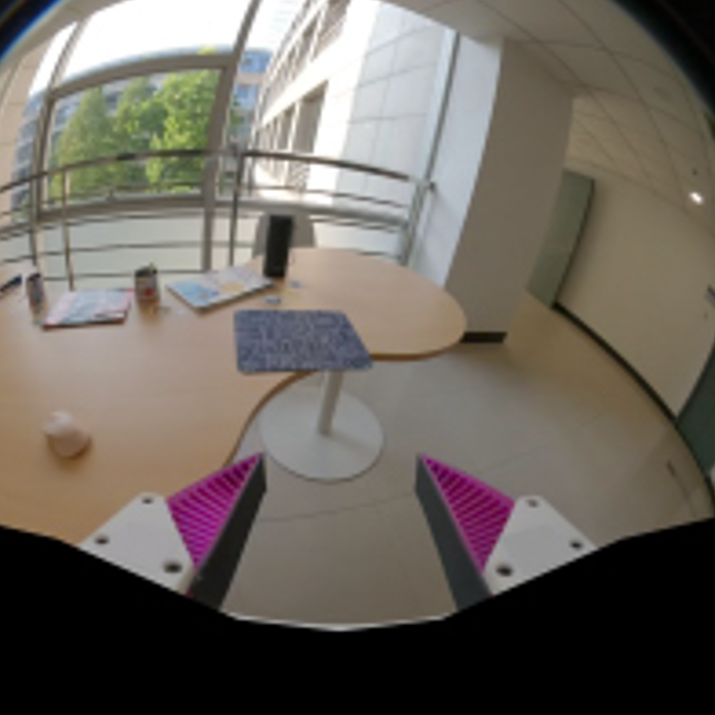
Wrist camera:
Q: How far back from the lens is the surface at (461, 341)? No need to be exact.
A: 2.6 m
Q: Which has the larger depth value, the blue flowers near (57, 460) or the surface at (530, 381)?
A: Not in the image
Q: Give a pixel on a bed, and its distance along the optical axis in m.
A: Not visible
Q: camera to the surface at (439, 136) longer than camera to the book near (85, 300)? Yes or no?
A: Yes
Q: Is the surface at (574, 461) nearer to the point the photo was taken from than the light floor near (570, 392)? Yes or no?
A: Yes
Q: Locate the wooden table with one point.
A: (151, 392)
